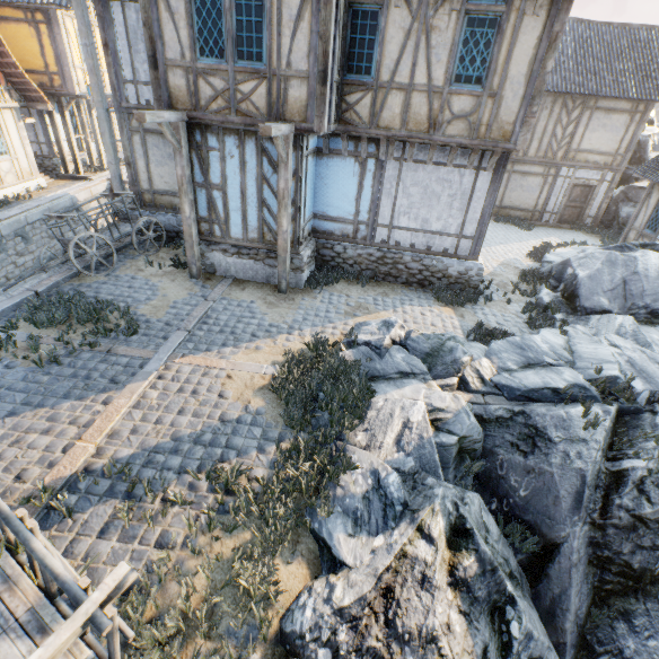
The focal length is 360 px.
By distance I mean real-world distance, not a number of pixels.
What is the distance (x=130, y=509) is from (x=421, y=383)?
4944 mm

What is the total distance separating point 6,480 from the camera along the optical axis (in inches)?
189

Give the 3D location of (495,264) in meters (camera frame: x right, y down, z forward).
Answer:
(6.17, -2.41, 13.32)

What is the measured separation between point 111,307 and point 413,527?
8.09 metres

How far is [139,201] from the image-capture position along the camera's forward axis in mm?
12249

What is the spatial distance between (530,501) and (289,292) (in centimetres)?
714

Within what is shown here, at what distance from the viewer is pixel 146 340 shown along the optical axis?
301 inches

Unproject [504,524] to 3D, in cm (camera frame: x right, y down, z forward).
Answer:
(301, 333, 622)

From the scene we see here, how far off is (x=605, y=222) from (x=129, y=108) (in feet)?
74.1

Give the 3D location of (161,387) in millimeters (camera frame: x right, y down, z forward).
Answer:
(-2997, 1039, 6485)

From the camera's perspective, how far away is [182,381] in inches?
262

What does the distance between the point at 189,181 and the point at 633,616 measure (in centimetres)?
1312

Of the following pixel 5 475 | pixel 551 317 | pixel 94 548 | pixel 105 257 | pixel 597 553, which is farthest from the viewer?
pixel 105 257

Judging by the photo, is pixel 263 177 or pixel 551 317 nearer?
pixel 263 177

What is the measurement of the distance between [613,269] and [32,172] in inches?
922

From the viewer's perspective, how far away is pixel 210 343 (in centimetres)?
772

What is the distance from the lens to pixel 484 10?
7.29 m

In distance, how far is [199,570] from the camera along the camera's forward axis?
3933 millimetres

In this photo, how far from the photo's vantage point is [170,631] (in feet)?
11.4

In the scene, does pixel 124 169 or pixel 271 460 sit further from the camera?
pixel 124 169

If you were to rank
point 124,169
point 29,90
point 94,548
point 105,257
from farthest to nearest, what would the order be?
point 124,169 → point 29,90 → point 105,257 → point 94,548

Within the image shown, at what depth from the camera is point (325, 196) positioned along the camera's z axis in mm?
10429

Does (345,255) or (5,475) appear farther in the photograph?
(345,255)
